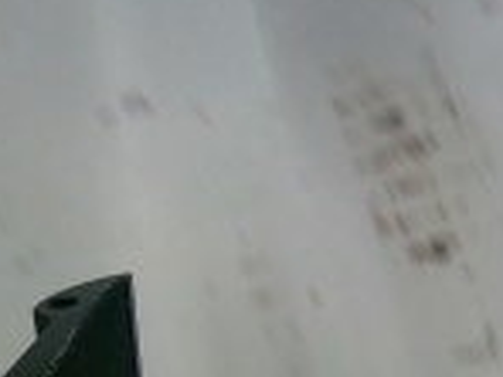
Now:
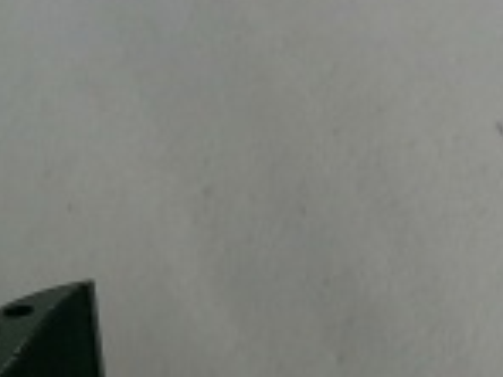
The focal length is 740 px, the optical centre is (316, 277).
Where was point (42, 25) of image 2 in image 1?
out of view
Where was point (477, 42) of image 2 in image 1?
out of view
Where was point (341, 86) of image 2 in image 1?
out of view
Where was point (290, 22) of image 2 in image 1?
out of view
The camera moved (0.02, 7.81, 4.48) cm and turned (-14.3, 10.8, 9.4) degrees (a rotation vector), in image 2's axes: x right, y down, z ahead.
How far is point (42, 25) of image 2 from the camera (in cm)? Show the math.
In image 1: out of view, so can't triangulate
Estimated depth ≈ 15.2 cm
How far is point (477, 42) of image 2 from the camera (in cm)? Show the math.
In image 1: out of view, so can't triangulate
Estimated depth ≈ 17.7 cm
